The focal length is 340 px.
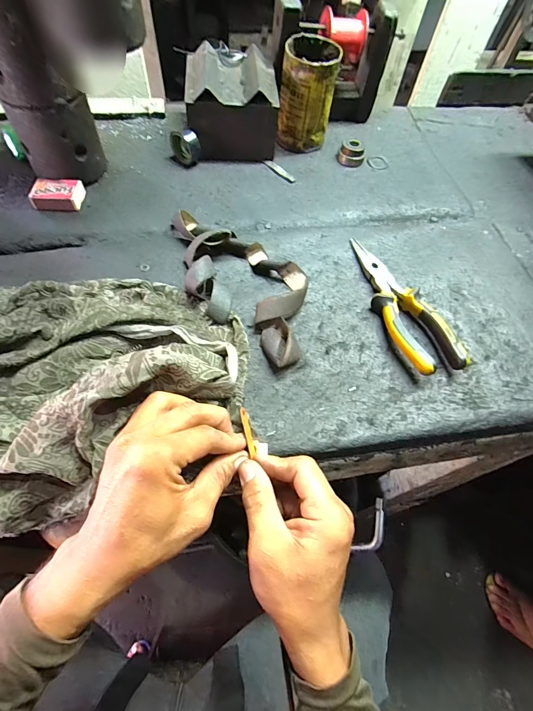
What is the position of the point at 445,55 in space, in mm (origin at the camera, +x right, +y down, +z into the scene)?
(349, -583, 662)

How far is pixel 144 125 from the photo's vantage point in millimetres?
518

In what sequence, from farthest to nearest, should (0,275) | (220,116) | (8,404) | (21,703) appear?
1. (220,116)
2. (0,275)
3. (8,404)
4. (21,703)

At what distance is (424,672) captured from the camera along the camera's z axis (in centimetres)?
88.5

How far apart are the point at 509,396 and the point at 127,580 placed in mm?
360

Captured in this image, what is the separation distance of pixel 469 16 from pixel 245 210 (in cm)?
60.6

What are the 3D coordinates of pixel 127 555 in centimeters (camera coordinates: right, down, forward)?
(-8.7, 12.6, 21.5)

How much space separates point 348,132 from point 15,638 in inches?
27.38

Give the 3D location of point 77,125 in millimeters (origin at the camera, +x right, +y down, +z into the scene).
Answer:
(-218, -265, 393)

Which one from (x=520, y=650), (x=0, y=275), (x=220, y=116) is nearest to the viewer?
(x=0, y=275)

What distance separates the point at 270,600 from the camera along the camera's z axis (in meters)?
0.227

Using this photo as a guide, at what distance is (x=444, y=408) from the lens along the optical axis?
32.4cm

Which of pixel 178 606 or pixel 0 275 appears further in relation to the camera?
pixel 178 606

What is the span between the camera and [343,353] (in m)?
0.356

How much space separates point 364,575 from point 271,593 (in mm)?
420

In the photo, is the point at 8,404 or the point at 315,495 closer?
the point at 315,495

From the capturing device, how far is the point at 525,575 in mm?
1102

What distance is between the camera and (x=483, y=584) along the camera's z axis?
98.1 centimetres

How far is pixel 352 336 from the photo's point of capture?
1.203 ft

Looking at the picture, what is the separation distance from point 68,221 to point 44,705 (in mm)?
588

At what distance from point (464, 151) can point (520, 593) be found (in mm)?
1304

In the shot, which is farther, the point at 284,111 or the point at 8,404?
the point at 284,111

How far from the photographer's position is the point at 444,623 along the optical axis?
94.0cm
